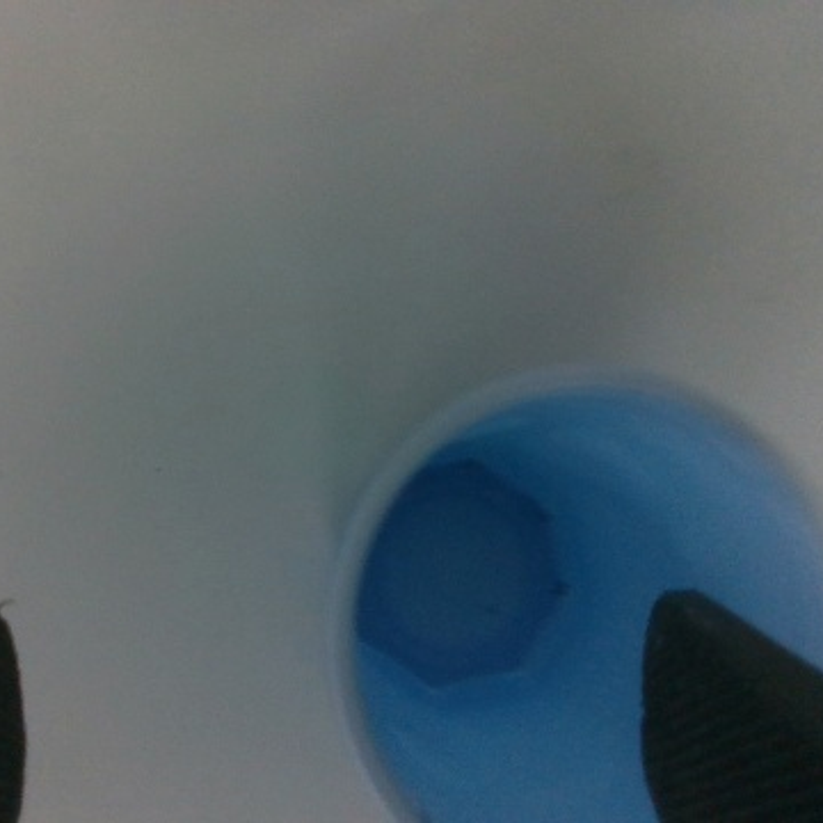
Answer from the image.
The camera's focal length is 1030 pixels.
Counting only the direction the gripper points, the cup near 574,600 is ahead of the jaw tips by 3.1 inches.
